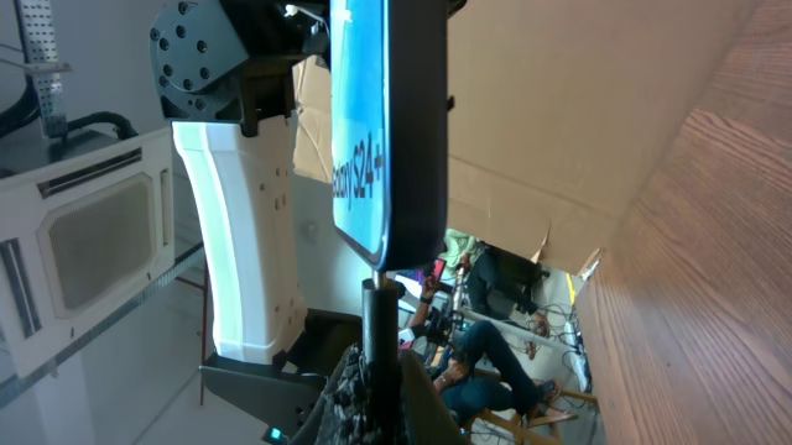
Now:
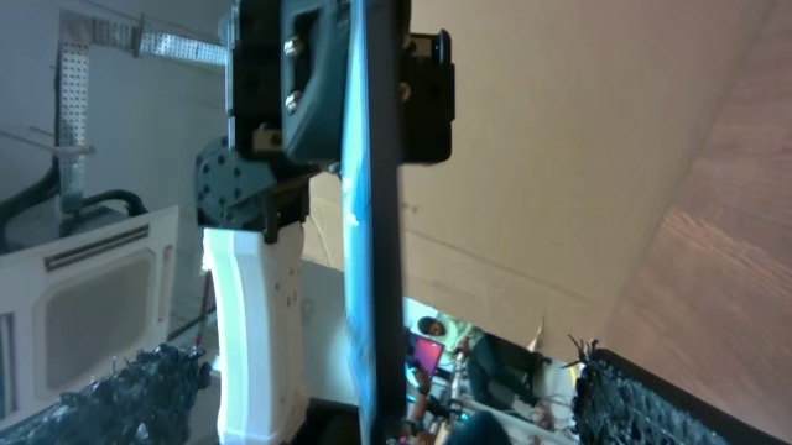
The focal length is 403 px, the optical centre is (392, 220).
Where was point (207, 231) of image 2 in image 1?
[175, 125]
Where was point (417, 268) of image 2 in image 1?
hidden
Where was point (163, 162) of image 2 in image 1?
[148, 81]
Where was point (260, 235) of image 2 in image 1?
[237, 126]
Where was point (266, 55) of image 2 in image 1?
moved
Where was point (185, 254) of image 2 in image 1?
[181, 176]
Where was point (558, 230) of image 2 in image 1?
[569, 137]
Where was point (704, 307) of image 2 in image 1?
[723, 211]
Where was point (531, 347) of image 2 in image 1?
[534, 259]
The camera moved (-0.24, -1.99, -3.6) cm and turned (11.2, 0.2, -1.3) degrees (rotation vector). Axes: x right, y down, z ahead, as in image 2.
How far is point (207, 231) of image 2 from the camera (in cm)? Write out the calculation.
In image 1: (175, 125)
Lens distortion: small
With the camera's turn undone = (175, 125) rotated by (-11.2, -0.2, 1.3) degrees = (180, 201)
Parallax in y = 201 - 231 = -30 px
Pixels from centre = 201 - 220 = -19 px
Depth = (focal length * move down - pixels from centre * move ahead) / parallax = (403 * (-1.99) - (-19) * (-3.6)) / (-30) = (-801.97 - 68.4) / (-30) = -870.37 / (-30) = 29.0 cm
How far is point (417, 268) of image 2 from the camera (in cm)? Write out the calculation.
In image 1: hidden, so can't triangulate
Estimated depth ≈ 87.8 cm
